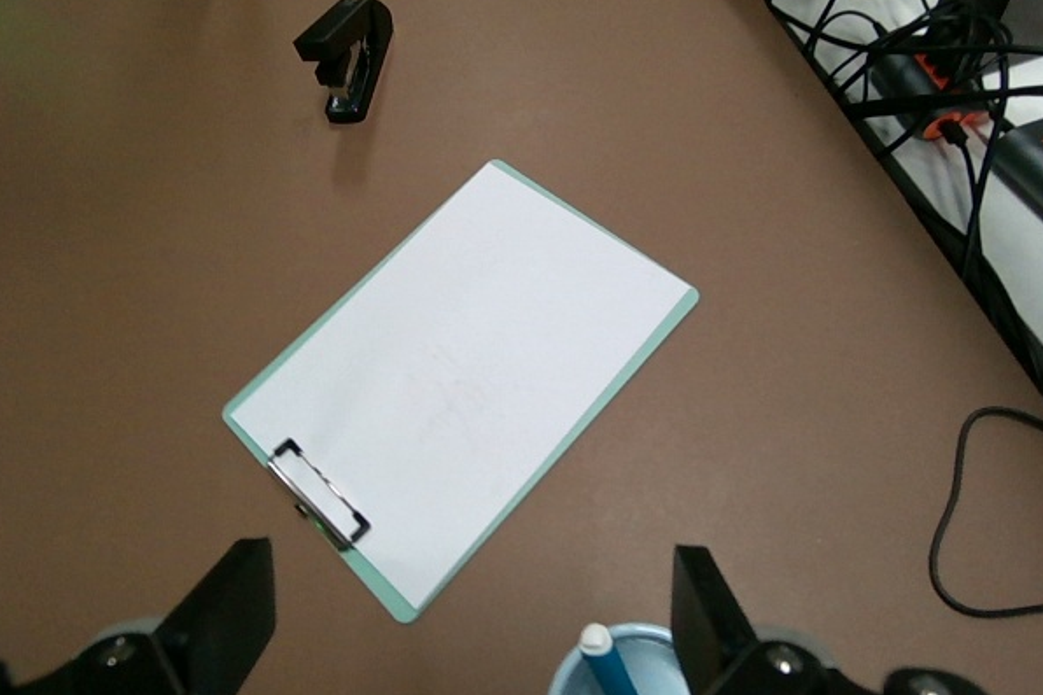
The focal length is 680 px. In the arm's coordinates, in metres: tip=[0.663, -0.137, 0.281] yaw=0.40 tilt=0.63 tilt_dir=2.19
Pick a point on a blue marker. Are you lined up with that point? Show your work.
Blue marker: pixel (602, 659)
Spot straight below the gripper: (577, 628)
Error right in the picture ≈ 0.020 m
Error up in the picture ≈ -0.019 m
Picture right, in the arm's axes = (cos(yaw), sin(yaw)) = (cos(0.40), sin(0.40)) = (0.921, 0.389)
Picture up, in the arm's axes = (-sin(yaw), cos(yaw)) = (-0.389, 0.921)
Move = error right * picture right + error up * picture up = 0.020 * (0.921, 0.389) + (-0.019) * (-0.389, 0.921) = (0.026, -0.010) m
New position = tip + move = (0.663, -0.137) + (0.026, -0.010) = (0.689, -0.147) m
Length of the move = sqrt(0.026^2 + (-0.010)^2) = 0.028 m
Lined up (within 0.02 m)? 0.028 >= 0.02, so no
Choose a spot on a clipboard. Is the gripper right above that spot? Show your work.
Clipboard: pixel (412, 415)
Spot straight below the gripper: (577, 628)
Error right in the picture ≈ -0.113 m
Error up in the picture ≈ 0.143 m
Picture right, in the arm's axes = (cos(yaw), sin(yaw)) = (cos(0.40), sin(0.40)) = (0.921, 0.389)
Picture up, in the arm's axes = (-sin(yaw), cos(yaw)) = (-0.389, 0.921)
Move = error right * picture right + error up * picture up = -0.113 * (0.921, 0.389) + 0.143 * (-0.389, 0.921) = (-0.160, 0.088) m
New position = tip + move = (0.663, -0.137) + (-0.160, 0.088) = (0.503, -0.049) m
Length of the move = sqrt((-0.160)^2 + 0.088^2) = 0.183 m
Lined up (within 0.02 m)? 0.183 >= 0.02, so no
